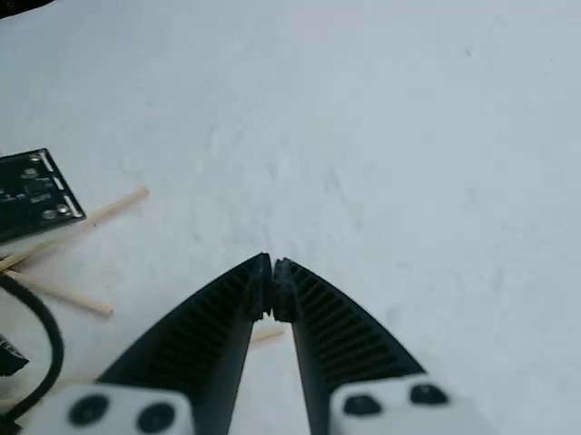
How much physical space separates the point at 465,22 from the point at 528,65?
0.06 meters

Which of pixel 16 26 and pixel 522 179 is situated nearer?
pixel 522 179

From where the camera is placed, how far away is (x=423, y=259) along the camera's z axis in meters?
0.24

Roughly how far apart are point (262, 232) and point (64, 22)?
29.8 cm

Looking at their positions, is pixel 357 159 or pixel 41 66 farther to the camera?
pixel 41 66

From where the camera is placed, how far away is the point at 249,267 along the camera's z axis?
0.13 metres

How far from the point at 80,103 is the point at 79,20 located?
0.11 metres

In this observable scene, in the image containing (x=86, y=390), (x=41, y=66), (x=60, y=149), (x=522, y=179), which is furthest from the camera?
(x=41, y=66)

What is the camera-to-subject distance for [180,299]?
24.1 cm

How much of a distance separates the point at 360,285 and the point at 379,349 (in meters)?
0.14

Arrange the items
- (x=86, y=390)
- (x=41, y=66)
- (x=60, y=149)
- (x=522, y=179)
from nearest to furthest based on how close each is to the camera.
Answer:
(x=86, y=390)
(x=522, y=179)
(x=60, y=149)
(x=41, y=66)

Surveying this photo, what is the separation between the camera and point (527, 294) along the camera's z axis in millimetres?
223

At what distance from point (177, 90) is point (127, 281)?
156 millimetres

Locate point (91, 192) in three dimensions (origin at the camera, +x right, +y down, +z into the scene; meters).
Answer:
(-0.144, -0.017, 0.283)

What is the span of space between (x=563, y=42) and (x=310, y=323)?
1.045ft

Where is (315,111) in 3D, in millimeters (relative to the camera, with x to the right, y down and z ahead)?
(11, -77, 297)

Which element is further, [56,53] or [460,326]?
[56,53]

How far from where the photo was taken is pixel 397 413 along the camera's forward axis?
0.237 feet

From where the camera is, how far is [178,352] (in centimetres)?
9.1

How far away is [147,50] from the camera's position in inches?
13.60

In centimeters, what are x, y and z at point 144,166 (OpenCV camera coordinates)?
(-10.9, -3.6, 28.9)

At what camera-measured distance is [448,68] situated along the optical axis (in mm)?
303

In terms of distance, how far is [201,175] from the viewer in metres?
0.28
